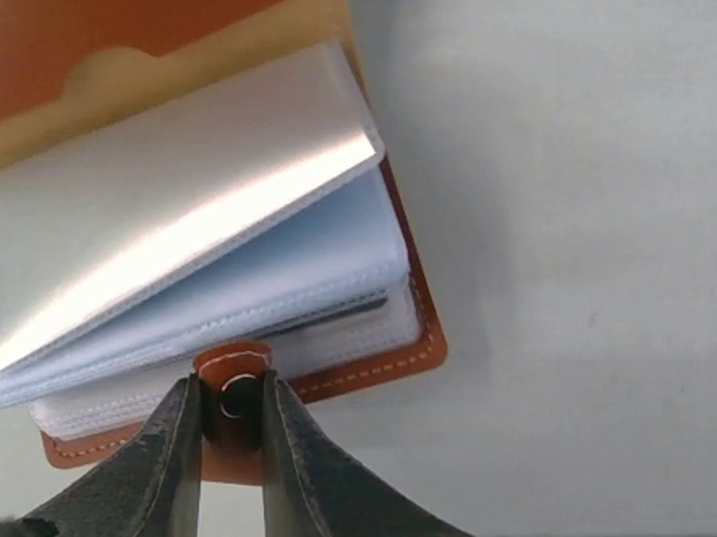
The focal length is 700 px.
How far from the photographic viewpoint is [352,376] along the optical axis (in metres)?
0.160

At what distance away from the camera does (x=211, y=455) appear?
0.143 meters

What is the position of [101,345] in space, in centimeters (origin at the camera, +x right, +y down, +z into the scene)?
(-5.1, 1.5, 13.2)

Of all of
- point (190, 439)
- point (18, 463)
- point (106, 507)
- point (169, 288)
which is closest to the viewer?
point (106, 507)

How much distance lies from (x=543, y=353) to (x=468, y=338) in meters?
0.020

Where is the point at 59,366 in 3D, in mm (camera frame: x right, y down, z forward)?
(-60, 20, 132)

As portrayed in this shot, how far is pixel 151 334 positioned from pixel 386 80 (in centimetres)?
9.1

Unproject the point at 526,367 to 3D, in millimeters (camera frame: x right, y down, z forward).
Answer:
(43, 27, 192)

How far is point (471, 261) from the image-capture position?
0.619 ft

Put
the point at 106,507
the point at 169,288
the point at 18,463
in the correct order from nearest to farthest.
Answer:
the point at 106,507 → the point at 169,288 → the point at 18,463

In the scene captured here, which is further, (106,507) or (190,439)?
(190,439)

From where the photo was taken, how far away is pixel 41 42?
0.142 meters

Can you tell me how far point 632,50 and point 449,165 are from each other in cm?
5.2

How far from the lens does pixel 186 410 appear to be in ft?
0.386

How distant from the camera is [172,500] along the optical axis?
3.20 inches

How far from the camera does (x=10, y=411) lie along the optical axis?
0.584 feet

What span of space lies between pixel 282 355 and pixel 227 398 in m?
0.018

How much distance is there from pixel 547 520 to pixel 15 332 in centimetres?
14.7

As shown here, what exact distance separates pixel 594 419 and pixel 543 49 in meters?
0.096

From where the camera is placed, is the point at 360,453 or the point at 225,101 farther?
the point at 360,453

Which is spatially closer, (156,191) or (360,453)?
(156,191)

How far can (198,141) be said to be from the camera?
139 millimetres

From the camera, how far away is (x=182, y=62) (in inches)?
5.88
